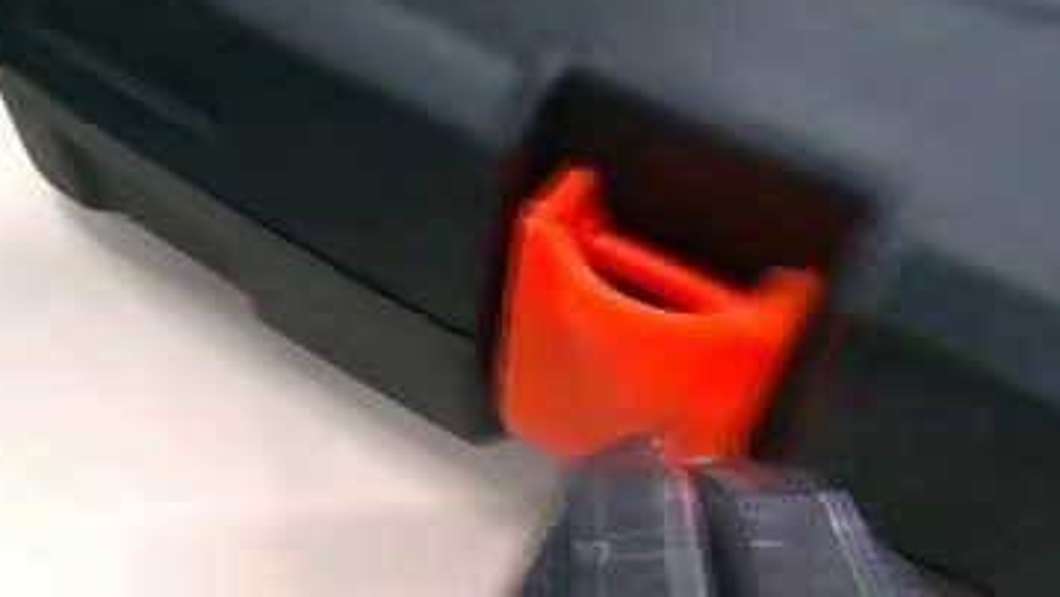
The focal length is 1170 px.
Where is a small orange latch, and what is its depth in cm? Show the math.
Position in the image: (621, 338)
Opposite edges: (510, 283), (765, 401)
Size in pixels = √((765 - 510)² + (401 - 283)²) = 281 px
Actual size ≈ 3.0 cm
Depth = focal length · actual size / size in pixels = 1170 · 3.0 / 281 = 12.5 cm
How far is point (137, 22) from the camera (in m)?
0.137
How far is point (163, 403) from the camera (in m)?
0.163
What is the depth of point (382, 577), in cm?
15.1
